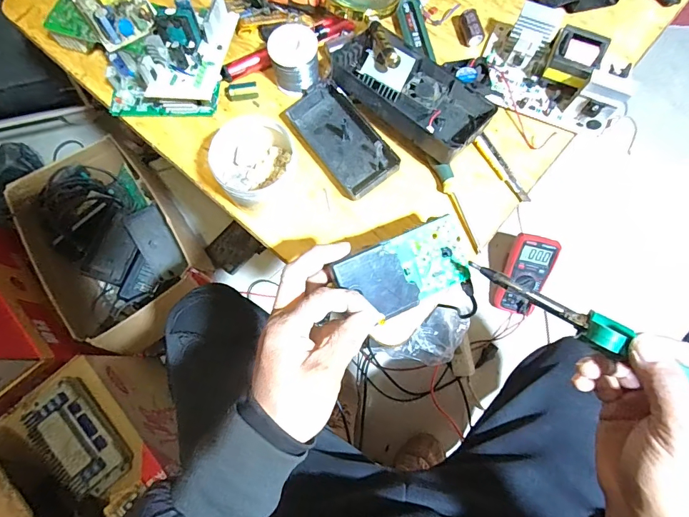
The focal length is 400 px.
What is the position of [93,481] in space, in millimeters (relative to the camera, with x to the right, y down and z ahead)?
(-361, 322, 573)

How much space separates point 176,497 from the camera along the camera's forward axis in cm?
28.0

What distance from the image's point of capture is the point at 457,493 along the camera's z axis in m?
0.452

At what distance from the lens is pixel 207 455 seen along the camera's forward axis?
28.5 cm

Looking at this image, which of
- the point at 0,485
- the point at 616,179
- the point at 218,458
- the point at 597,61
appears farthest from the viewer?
the point at 616,179

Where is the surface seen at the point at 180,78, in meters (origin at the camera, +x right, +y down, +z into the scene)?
(-0.178, -0.195, 0.431)

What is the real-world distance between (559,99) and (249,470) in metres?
0.480

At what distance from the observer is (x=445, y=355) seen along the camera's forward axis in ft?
2.630

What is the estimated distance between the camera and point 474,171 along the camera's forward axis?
0.440m

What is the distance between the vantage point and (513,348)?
88.3cm

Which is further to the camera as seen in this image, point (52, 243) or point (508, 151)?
point (52, 243)

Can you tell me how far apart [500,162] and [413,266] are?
0.557 ft

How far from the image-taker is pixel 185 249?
2.571ft

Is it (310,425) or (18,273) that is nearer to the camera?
(310,425)

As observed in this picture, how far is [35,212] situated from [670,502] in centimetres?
105.4

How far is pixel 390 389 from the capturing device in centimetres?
88.5

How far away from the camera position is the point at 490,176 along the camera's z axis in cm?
43.6

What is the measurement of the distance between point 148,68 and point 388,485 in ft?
1.694

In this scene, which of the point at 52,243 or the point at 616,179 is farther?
the point at 616,179

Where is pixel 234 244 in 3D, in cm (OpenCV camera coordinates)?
(-27.2, -3.4, 98.2)

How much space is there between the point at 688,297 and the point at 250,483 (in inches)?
43.26

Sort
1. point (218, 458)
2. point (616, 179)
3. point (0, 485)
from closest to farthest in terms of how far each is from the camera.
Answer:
point (218, 458)
point (0, 485)
point (616, 179)

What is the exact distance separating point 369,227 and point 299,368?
0.183 meters
